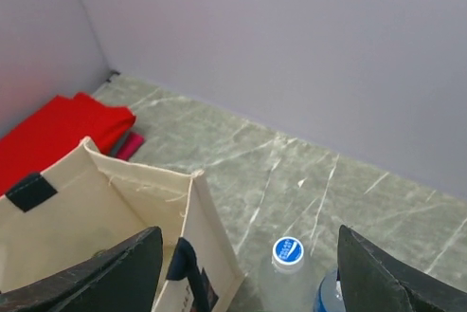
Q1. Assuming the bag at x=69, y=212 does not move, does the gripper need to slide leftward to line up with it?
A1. yes

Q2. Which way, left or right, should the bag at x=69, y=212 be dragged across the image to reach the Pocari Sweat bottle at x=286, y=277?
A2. right

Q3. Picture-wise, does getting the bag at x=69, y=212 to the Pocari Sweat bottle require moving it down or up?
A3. down

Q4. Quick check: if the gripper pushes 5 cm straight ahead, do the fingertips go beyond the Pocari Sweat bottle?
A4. no

